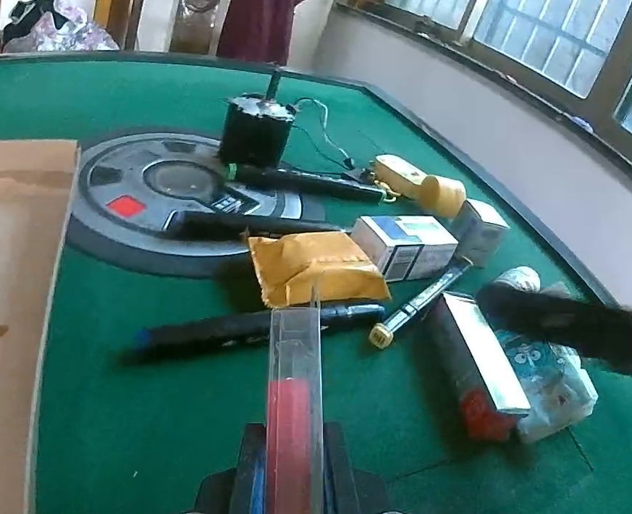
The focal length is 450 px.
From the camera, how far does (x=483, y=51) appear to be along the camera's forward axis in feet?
4.592

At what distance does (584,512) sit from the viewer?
0.193 m

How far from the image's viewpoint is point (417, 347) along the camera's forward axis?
10.16 inches

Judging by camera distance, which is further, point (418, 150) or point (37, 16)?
point (37, 16)

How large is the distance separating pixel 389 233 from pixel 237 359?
0.132 m

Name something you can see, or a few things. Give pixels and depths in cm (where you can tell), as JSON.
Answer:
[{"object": "black marker", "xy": [257, 329], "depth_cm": 21.2}, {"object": "round grey disc", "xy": [170, 206], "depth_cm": 29.2}, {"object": "green table", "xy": [156, 416], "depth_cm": 16.9}, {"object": "yellow pouch", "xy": [315, 271], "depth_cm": 24.0}, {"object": "clear tube", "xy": [295, 416]}, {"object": "blue-white carton", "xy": [405, 246], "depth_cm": 28.3}]

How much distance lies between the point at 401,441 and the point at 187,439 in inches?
4.02

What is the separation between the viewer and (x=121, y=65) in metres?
0.543

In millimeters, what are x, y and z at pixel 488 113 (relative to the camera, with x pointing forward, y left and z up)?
(1332, -560, 484)

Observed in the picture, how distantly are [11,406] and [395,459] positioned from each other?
0.173m

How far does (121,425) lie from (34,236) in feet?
0.441

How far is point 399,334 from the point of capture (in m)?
0.262

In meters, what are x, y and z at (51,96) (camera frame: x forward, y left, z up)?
(0.406, 0.283, 0.189)

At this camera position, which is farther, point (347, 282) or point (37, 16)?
point (37, 16)

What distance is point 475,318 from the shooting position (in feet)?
0.831

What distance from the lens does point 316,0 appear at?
1.741 m

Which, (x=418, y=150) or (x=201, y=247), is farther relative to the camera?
(x=418, y=150)

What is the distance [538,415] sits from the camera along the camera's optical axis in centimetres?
21.2
